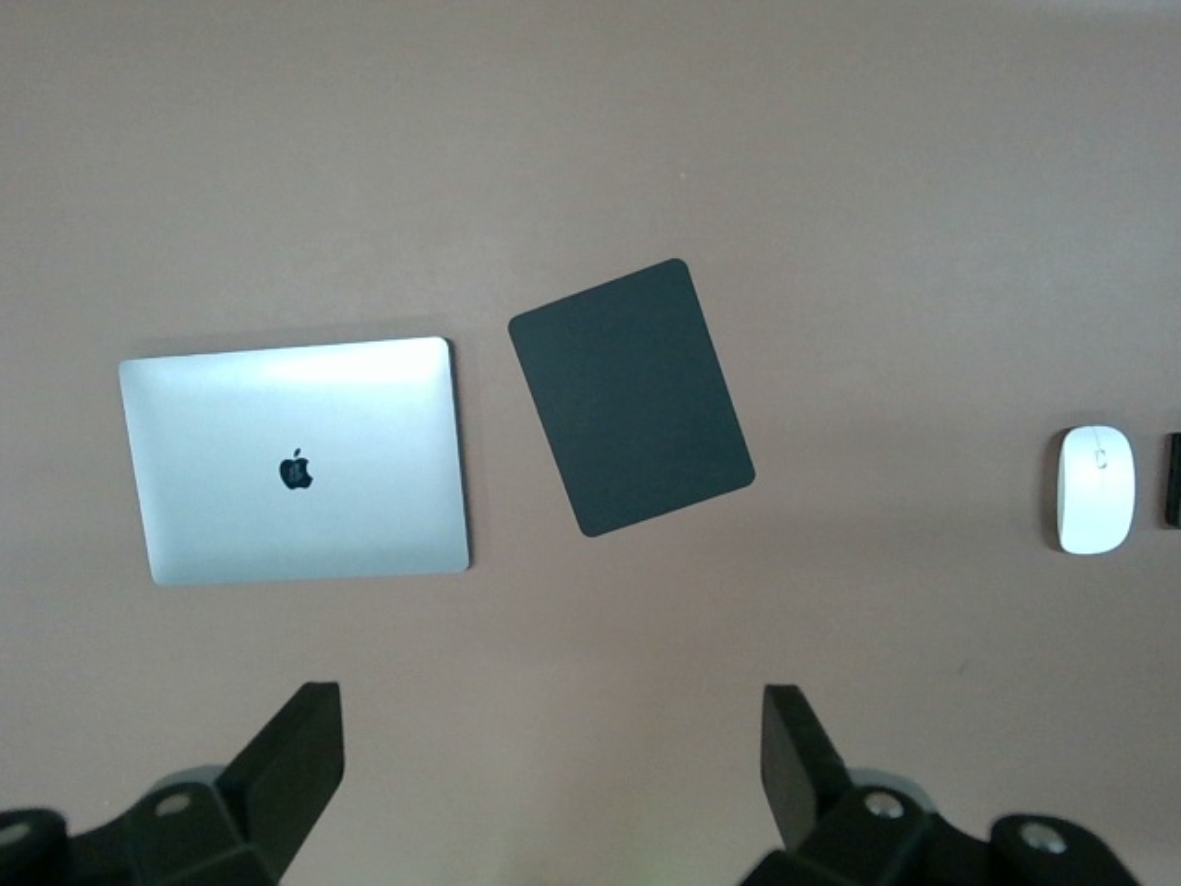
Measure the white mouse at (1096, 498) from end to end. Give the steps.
Actual span ≈ 11.0 cm
Edges: (1096, 427), (1096, 552)
Span in pixels = 552 − 427 = 125 px
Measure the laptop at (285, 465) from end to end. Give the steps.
Actual span ≈ 30.4 cm
Edges: (136, 476), (458, 453)
Span in pixels = √((458 − 136)² + (476 − 453)²) = 323 px
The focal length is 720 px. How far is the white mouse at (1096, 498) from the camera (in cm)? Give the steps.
Depth = focal length × actual span / span in pixels = 720 × 11.0 / 125 = 63.4 cm
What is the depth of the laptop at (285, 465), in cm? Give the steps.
Depth = focal length × actual span / span in pixels = 720 × 30.4 / 323 = 67.8 cm
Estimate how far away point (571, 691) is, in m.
0.67
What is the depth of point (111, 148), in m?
0.62
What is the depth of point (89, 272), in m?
0.64
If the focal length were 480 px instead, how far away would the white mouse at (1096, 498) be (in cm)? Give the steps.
Depth = focal length × actual span / span in pixels = 480 × 11.0 / 125 = 42.2 cm
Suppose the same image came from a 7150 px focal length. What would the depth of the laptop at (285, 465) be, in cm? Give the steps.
Depth = focal length × actual span / span in pixels = 7150 × 30.4 / 323 = 672.9 cm
